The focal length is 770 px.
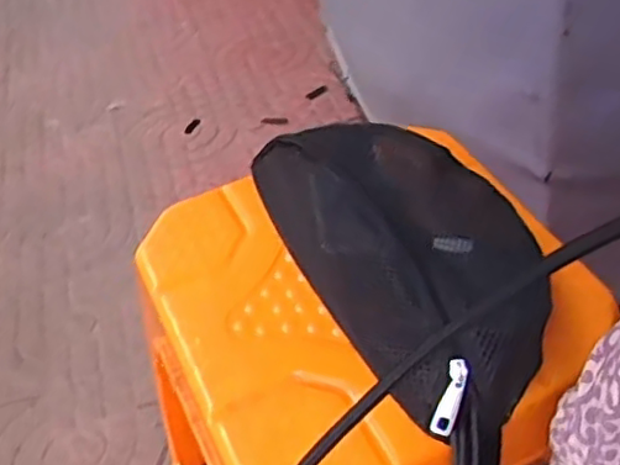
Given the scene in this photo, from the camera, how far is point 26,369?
1.131 m

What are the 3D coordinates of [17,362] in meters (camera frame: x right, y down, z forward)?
(-0.427, 0.189, 1.142)

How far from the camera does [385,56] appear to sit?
1.096 metres

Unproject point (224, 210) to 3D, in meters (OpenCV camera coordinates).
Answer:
(-0.067, -0.018, 0.604)

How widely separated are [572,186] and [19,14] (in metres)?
1.621

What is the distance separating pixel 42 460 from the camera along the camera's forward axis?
1005mm

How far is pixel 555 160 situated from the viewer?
0.824 meters

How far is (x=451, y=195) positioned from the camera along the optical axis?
53.6 cm

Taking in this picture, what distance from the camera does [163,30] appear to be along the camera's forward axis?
1990 mm

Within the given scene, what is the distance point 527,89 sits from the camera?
2.593ft

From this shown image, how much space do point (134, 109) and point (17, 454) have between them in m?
0.862

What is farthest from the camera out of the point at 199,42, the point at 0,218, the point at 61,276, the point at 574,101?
the point at 199,42

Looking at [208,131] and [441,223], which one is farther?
[208,131]

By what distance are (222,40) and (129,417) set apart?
3.457 feet

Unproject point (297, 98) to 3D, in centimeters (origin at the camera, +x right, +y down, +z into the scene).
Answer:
(-2.8, -29.0, 163.8)

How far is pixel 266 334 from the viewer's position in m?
0.524

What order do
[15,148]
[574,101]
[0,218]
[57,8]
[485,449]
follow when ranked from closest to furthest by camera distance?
[485,449] < [574,101] < [0,218] < [15,148] < [57,8]

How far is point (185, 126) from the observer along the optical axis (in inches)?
61.86

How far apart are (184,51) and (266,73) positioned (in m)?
0.199

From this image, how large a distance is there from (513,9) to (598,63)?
106 millimetres

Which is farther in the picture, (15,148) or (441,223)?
(15,148)

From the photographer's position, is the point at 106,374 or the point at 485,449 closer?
the point at 485,449

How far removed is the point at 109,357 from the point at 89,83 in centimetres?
85.1
